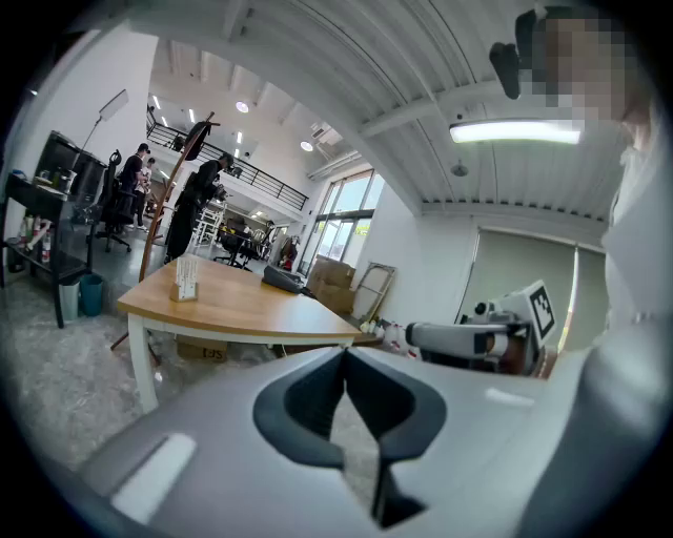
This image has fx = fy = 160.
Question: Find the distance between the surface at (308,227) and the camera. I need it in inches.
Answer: That's 247.7 in.

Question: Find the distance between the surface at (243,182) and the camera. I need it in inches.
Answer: That's 198.4 in.

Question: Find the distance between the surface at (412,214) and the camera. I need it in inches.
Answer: That's 120.7 in.

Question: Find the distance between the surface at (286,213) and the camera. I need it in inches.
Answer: That's 252.6 in.

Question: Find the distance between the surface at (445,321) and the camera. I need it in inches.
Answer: That's 86.0 in.

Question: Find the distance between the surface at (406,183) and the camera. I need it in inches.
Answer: That's 92.3 in.

